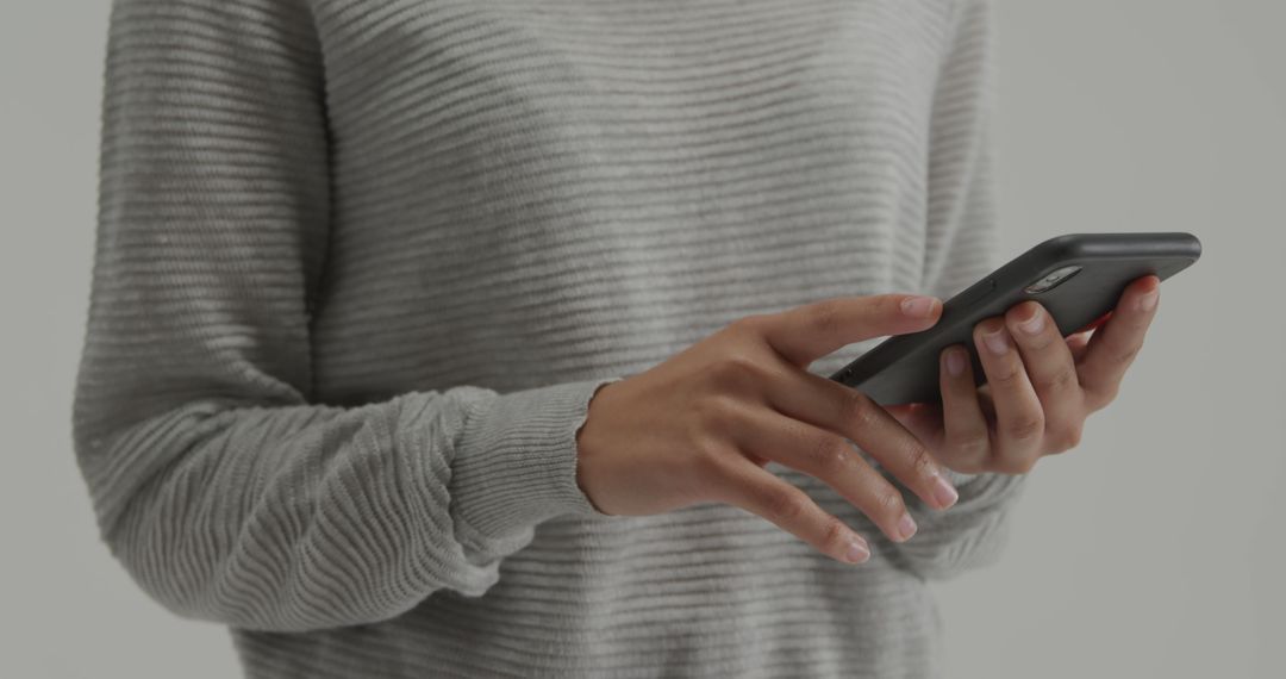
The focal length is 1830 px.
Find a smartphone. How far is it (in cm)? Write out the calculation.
Location: (1027, 276)
Endpoints: (847, 385), (1193, 236)
Apparent span = sqrt((1193 - 847)**2 + (385 - 236)**2) = 377 px
Actual span ~ 14.2 cm
Distance = focal length * actual span / apparent span = 1830 * 14.2 / 377 = 68.9 cm
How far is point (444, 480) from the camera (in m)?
0.79
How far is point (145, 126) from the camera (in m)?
0.85
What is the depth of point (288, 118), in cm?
87.9
